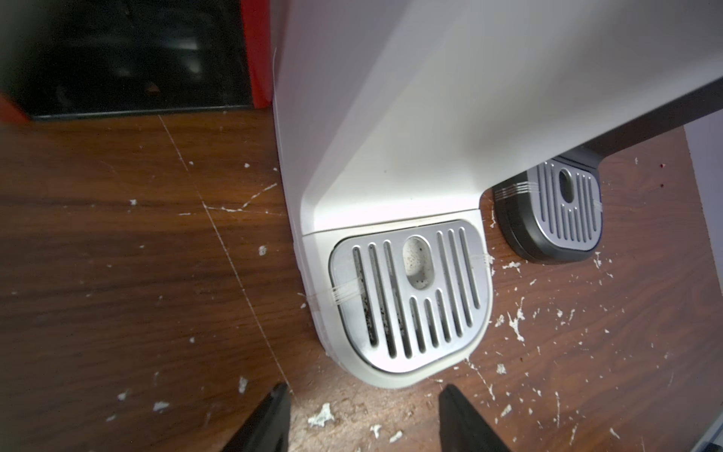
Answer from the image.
The along-axis distance from the fingertips to the drip tray seen at 407,297 works out to 0.05 m.
